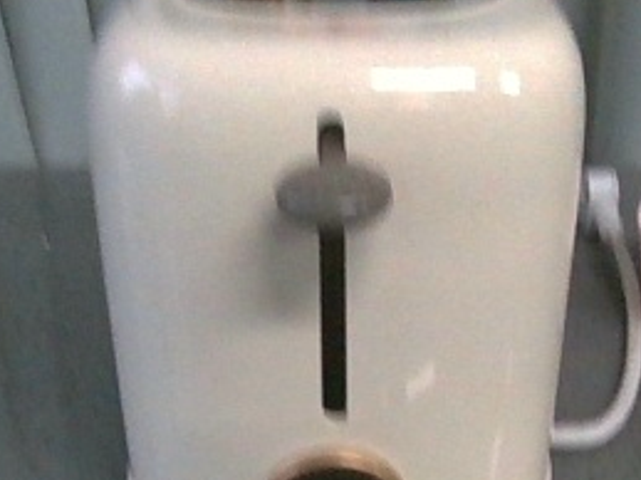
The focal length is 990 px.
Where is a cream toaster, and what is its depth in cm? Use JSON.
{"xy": [337, 174], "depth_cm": 20.0}
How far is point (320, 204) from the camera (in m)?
0.195
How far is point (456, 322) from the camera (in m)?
0.243
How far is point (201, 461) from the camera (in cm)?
26.3
